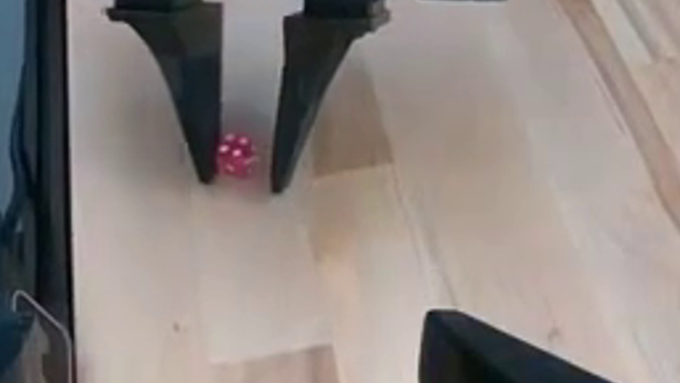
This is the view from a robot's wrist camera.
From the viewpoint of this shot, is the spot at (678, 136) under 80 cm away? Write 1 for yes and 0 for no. 1
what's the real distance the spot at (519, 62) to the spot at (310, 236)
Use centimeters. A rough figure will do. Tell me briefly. The 3D distance between the spot at (519, 62) and the spot at (310, 236) comes to 11 cm.
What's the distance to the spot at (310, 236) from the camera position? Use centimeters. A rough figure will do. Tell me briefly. Looking through the camera, the spot at (310, 236) is about 33 cm away.
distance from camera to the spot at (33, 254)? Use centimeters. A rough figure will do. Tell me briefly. The spot at (33, 254) has a depth from the camera of 33 cm.
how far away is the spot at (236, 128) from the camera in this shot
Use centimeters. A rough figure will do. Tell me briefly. In camera coordinates, the spot at (236, 128) has a depth of 36 cm.
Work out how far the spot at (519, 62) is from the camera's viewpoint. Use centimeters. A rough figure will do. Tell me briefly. The distance from the camera to the spot at (519, 62) is 37 cm.
